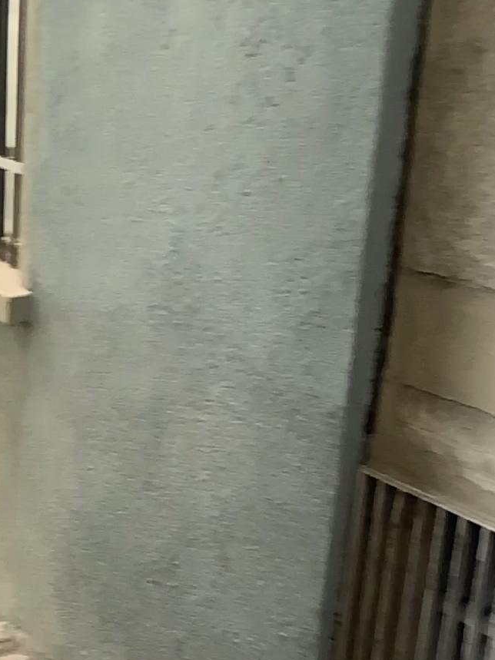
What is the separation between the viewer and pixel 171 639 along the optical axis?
282 cm

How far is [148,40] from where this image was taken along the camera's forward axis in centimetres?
289

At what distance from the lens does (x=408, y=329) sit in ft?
6.97

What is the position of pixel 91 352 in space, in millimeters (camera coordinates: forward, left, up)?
(3226, 404, -59)

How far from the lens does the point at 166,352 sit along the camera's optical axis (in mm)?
2823

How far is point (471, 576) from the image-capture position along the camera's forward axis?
1.99 metres

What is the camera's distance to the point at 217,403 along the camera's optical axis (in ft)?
8.57

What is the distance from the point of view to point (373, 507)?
219 cm

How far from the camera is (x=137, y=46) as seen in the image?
116 inches

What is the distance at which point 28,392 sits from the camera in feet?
11.8

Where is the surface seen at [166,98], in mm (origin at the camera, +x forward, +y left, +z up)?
(2808, 178, 512)

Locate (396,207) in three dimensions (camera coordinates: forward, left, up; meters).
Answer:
(2.15, -0.26, 0.21)
